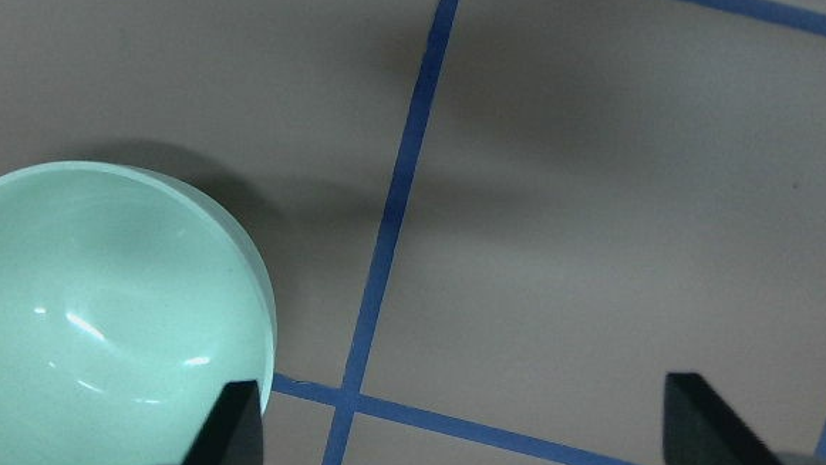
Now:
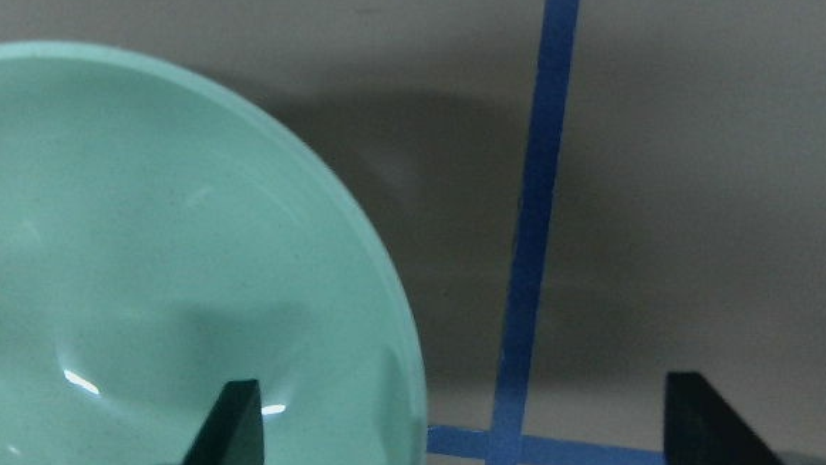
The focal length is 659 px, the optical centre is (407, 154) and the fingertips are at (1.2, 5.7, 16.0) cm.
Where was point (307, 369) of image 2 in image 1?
[223, 341]
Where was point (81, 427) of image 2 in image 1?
[88, 355]
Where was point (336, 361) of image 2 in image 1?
[234, 343]
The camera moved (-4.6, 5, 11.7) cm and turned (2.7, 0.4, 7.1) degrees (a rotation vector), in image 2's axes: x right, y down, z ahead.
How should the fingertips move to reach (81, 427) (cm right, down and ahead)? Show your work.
In image 1: (88, 355)
Lens distortion: small, but there's too little parallax to triangulate reliably
Depth by eye ≈ 19.1 cm
Right of the camera = (x - centre x) · depth / focal length = (81 - 407) · 19.1 / 659 = -9.4 cm
Down from the camera = (y - centre y) · depth / focal length = (427 - 154) · 19.1 / 659 = 7.9 cm
Offset = (right, down, depth) - fingertips = (-9.4, 7.9, 19.1) - (1.2, 5.7, 16.0) = (-10.6, 2.2, 3.1) cm
Is that point where the fingertips would close? no
